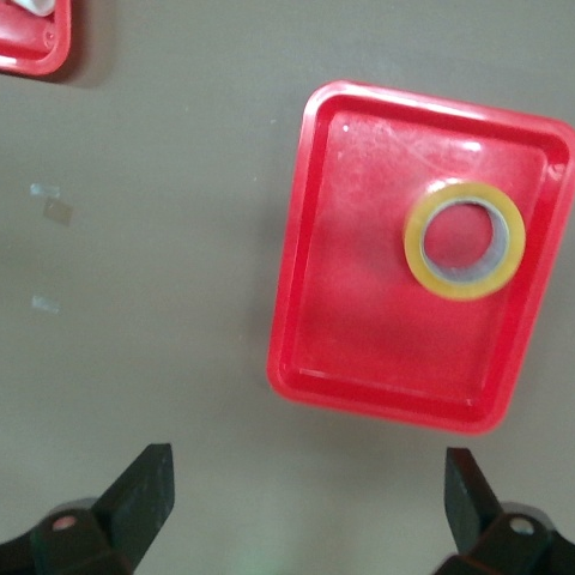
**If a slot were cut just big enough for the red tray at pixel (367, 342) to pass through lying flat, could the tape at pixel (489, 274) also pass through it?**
yes

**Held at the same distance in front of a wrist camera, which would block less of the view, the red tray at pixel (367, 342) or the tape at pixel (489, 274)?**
the tape

